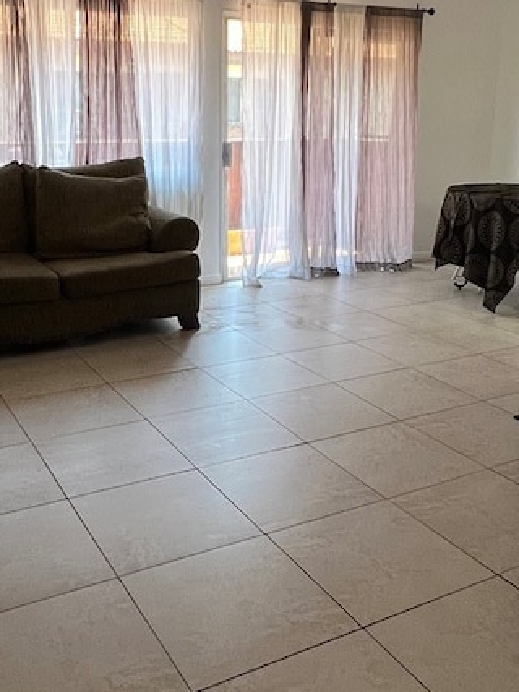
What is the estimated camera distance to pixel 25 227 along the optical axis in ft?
14.3

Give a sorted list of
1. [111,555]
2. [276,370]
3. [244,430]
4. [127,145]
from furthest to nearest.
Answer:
[127,145] > [276,370] > [244,430] > [111,555]

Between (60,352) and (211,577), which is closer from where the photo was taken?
(211,577)

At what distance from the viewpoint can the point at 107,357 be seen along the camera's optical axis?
155 inches

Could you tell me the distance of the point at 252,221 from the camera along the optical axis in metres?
5.46

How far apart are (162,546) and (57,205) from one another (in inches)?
105

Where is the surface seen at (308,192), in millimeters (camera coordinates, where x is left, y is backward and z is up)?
(-378, -5568, 1213)

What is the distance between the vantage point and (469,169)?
21.0 feet

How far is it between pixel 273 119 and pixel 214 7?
2.93ft

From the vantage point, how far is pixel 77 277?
390 cm

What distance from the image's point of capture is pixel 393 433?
122 inches

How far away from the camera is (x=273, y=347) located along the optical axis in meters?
4.16

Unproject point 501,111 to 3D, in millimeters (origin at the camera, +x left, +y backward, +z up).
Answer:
(-2107, -6272, 2066)

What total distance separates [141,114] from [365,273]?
2293 mm

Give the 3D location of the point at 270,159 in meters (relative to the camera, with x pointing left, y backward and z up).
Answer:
(-0.07, -5.38, 1.42)

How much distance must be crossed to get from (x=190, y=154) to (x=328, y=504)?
3.24 m

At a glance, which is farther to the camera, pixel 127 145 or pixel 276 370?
pixel 127 145

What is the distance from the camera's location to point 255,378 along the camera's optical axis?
3.70 m

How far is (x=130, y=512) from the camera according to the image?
2.45m

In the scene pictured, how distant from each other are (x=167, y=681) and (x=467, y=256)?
12.8ft

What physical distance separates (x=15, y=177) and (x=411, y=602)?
345cm

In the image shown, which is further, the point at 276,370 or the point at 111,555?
the point at 276,370

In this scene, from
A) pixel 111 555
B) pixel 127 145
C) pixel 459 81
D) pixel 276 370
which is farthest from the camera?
pixel 459 81
